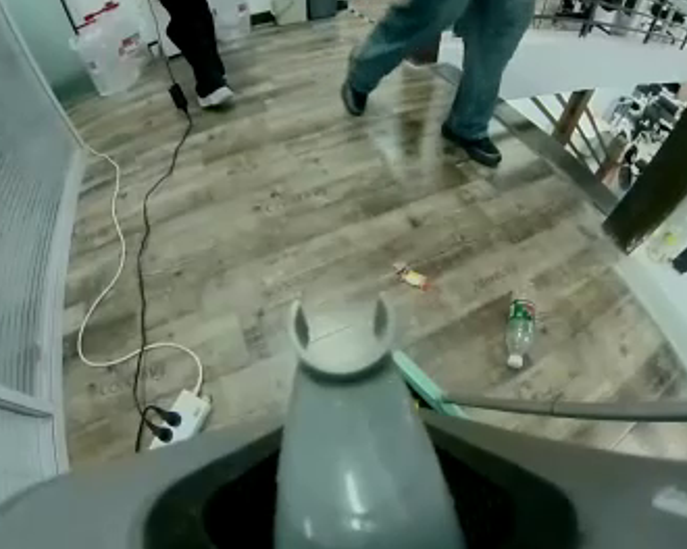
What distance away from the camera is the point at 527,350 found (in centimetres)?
73.0

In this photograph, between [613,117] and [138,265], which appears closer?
[138,265]

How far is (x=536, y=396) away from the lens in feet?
2.200

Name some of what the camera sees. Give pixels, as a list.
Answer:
- grey dustpan handle (350, 462)

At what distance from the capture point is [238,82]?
1.490 metres

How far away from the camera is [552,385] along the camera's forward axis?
679mm

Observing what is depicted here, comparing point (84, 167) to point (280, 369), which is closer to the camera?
point (280, 369)

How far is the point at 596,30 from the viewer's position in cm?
193.9

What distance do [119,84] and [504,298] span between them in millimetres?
2420

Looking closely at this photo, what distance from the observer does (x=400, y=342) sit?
0.762 m

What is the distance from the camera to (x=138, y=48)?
1.650m

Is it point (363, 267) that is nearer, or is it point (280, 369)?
point (280, 369)

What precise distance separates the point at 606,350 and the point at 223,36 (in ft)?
9.034

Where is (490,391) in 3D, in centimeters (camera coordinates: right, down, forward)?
(34.7, 28.2, 68.6)

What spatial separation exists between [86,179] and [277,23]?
1853 mm

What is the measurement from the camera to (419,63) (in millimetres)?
1522

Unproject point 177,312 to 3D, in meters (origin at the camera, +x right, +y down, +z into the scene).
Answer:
(-0.463, 0.111, 0.819)

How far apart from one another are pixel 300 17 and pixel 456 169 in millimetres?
1974
